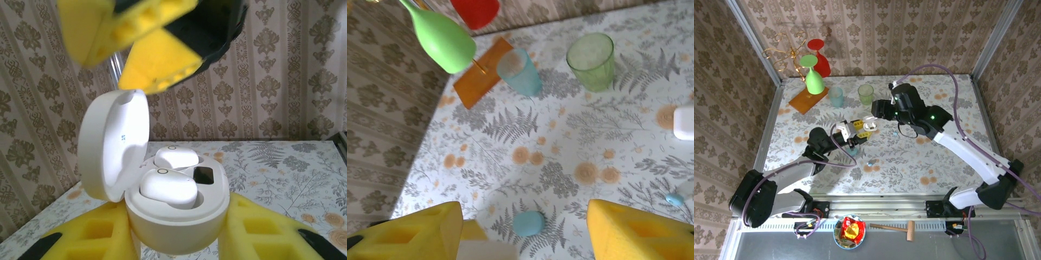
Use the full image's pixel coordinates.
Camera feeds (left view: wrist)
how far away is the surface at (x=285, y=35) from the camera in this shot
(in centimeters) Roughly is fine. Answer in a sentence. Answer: It's roughly 58 cm from the lens.
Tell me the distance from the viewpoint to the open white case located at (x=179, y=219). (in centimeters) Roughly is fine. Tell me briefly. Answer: Roughly 6 cm.
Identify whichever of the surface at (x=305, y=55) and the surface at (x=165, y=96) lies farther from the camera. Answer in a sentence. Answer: My answer is the surface at (x=165, y=96).
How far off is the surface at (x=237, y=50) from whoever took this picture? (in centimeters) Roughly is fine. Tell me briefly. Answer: 65 cm, roughly.
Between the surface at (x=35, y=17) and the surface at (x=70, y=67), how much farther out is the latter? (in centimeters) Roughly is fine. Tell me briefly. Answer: Looks like 9 cm.
